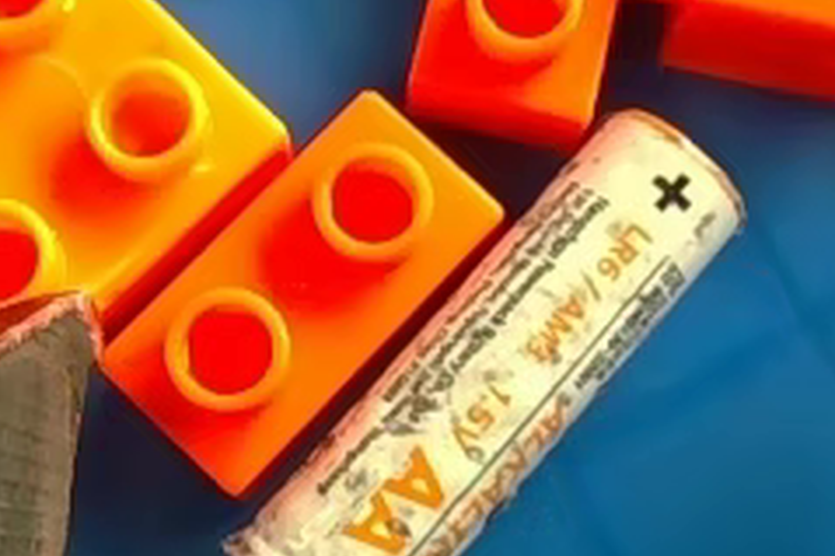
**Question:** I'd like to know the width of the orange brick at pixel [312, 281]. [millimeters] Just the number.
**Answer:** 16

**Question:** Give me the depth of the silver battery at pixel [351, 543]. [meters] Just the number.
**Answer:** 0.106

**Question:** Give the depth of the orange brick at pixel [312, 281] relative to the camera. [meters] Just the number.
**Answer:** 0.112

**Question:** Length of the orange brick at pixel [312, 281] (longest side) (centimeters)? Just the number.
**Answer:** 3.1

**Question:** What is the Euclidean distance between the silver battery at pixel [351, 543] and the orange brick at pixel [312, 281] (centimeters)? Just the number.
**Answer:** 2.1

